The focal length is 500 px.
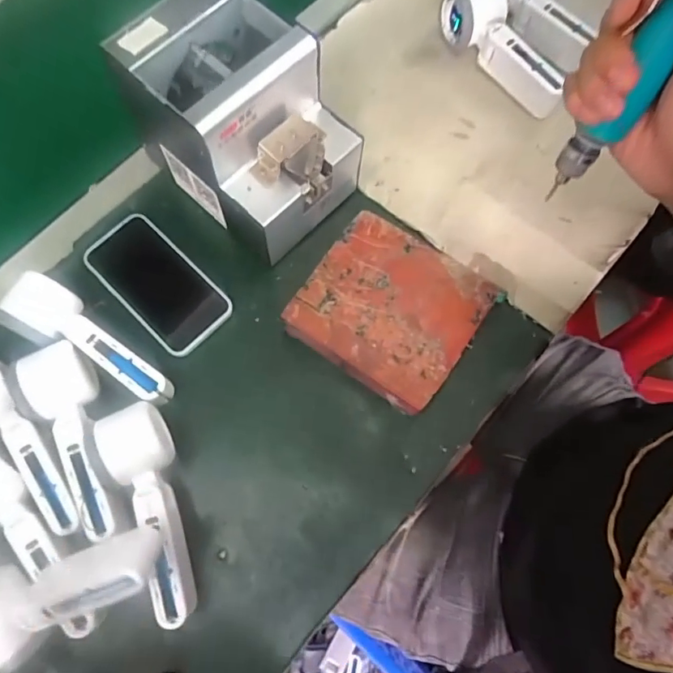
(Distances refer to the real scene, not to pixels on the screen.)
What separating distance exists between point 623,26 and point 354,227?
227mm

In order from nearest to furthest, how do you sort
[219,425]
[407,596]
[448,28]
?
[219,425] < [407,596] < [448,28]

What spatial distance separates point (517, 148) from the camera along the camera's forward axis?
1.738 ft

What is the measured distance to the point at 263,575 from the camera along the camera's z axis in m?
0.40

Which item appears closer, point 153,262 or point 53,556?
point 53,556

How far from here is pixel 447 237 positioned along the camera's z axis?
0.49 meters

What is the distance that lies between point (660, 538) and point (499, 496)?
255 mm

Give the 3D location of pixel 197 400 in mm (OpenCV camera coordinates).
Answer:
(-123, 56, 435)

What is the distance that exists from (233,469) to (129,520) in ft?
0.29

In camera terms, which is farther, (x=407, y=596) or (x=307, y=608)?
(x=407, y=596)

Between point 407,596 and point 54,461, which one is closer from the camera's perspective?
point 54,461

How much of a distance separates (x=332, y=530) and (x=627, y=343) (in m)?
0.77

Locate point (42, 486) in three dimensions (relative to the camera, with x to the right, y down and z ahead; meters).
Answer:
(-0.230, 0.117, 0.377)

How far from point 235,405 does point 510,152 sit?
381 millimetres

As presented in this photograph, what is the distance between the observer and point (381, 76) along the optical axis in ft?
1.83

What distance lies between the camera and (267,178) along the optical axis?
41.2cm

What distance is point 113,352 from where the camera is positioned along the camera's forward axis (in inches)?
16.06

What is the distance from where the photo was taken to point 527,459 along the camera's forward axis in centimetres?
55.0

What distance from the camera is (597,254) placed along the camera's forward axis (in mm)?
494

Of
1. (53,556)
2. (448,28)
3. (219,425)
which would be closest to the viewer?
(53,556)

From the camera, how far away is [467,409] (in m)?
0.44

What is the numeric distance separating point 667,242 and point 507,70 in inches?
11.12

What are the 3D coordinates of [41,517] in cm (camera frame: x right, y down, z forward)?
(-22.6, 13.9, 37.0)
